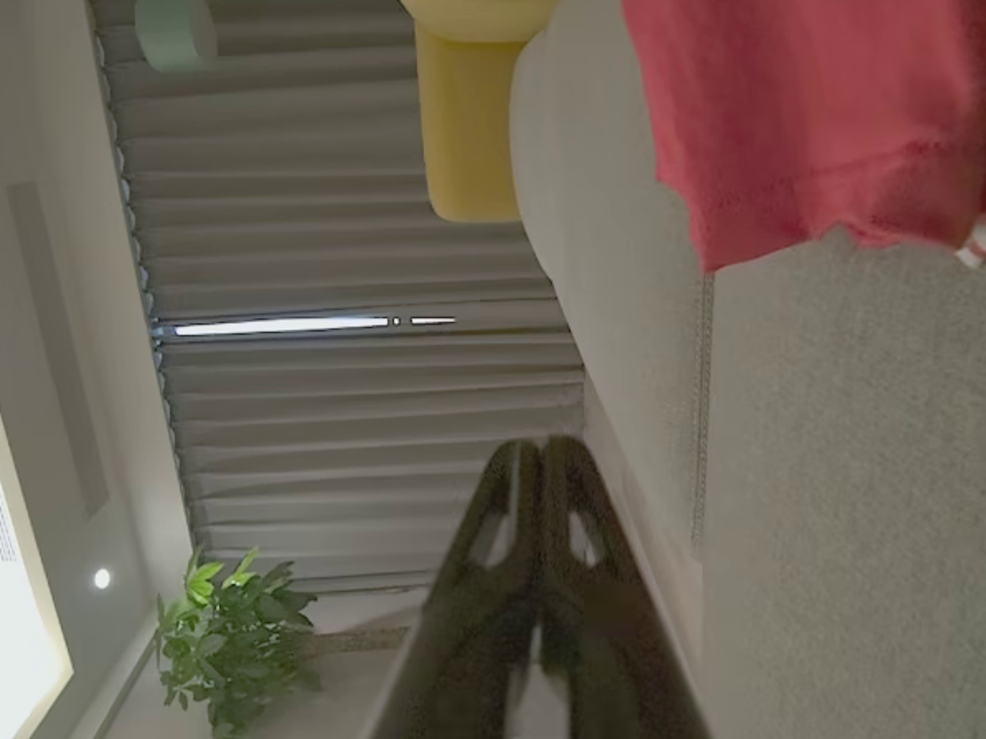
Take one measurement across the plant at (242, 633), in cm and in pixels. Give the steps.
True size ≈ 69.1 cm
Endpoints: (165, 698), (296, 590)
Apparent size = √((296 − 165)² + (698 − 590)²) = 170 px
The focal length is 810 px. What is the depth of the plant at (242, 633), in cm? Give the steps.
Depth = focal length × true size ÷ apparent size = 810 × 69.1 ÷ 170 = 329.2 cm
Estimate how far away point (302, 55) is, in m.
3.40
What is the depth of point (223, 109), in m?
3.45
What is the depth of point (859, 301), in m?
0.23
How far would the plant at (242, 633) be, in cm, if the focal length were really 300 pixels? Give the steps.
Depth = focal length × true size ÷ apparent size = 300 × 69.1 ÷ 170 = 121.9 cm
